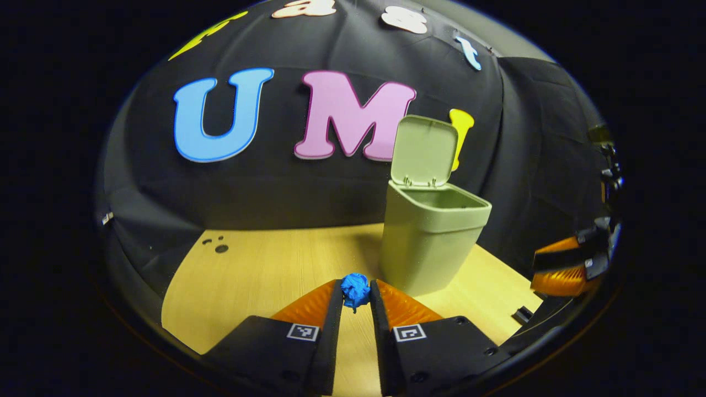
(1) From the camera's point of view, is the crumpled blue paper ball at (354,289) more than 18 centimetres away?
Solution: nope
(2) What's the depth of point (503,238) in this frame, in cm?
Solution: ~73.9 centimetres
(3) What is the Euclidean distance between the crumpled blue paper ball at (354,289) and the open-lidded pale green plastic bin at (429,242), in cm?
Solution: ~21.6 centimetres
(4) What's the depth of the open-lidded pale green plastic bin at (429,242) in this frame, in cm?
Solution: ~29.1 centimetres
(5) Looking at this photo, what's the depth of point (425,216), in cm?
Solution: ~27.6 centimetres
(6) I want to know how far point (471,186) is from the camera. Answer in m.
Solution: ~0.787 metres
